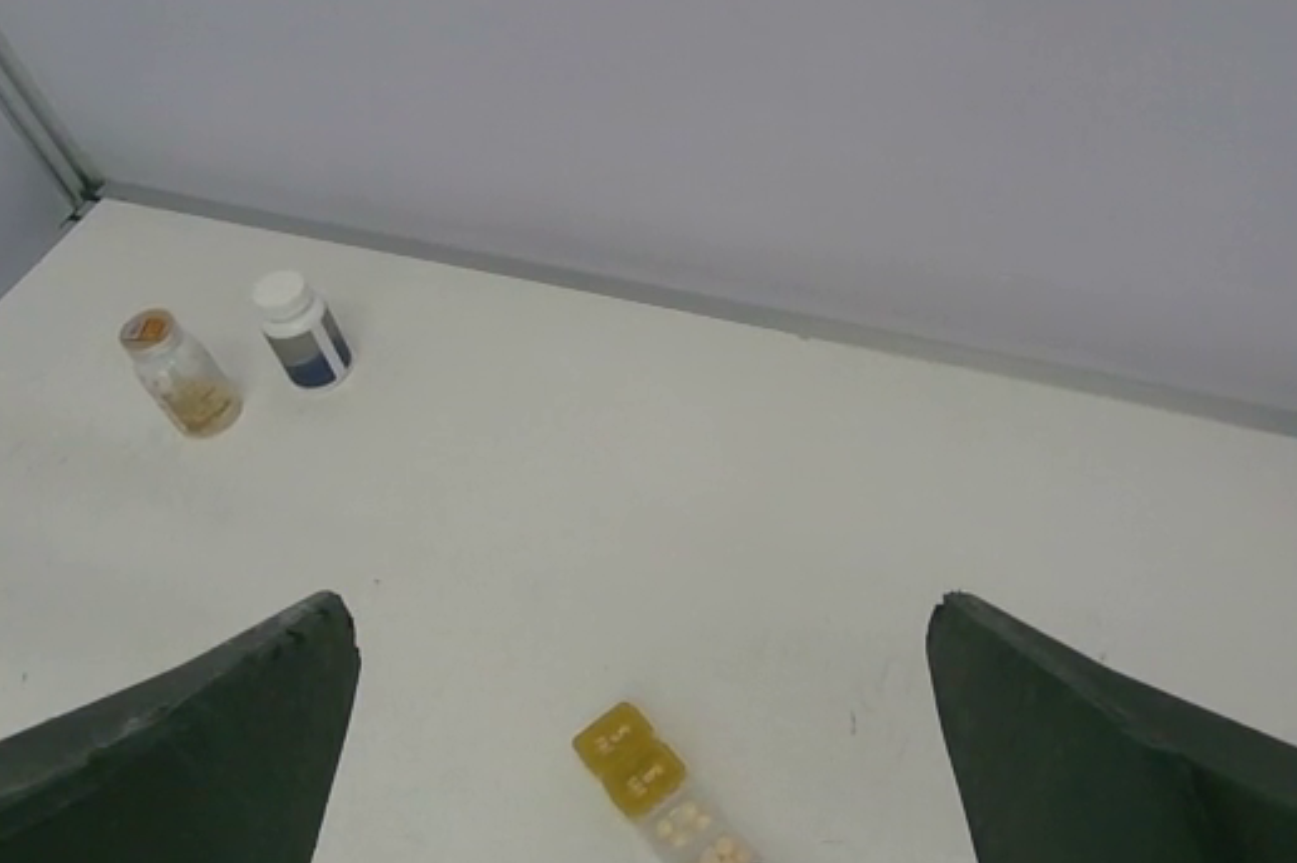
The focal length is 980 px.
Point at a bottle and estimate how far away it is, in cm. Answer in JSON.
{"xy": [179, 372], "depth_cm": 69.1}
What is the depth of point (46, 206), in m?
0.960
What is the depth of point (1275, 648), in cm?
55.5
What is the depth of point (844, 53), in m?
0.573
